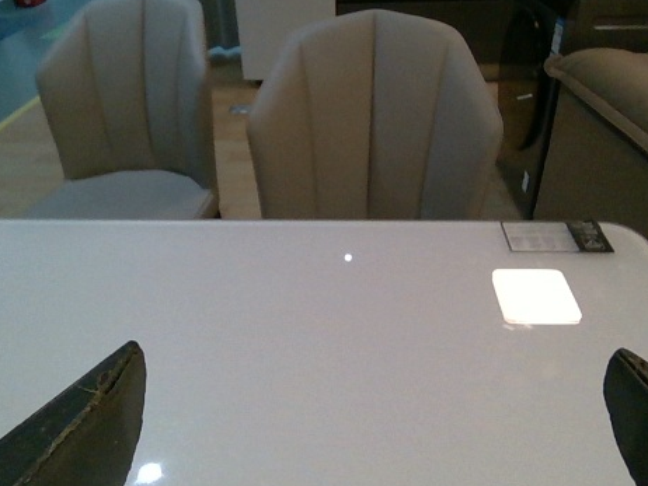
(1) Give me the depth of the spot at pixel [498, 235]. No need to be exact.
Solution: 83 cm
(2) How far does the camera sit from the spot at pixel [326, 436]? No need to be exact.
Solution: 52 cm
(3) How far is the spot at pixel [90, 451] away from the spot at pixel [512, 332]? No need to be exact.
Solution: 61 cm
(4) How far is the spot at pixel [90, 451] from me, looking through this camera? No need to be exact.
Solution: 8 cm
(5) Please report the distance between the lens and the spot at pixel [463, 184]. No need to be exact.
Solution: 93 cm
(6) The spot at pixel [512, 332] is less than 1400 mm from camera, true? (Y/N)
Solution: Y
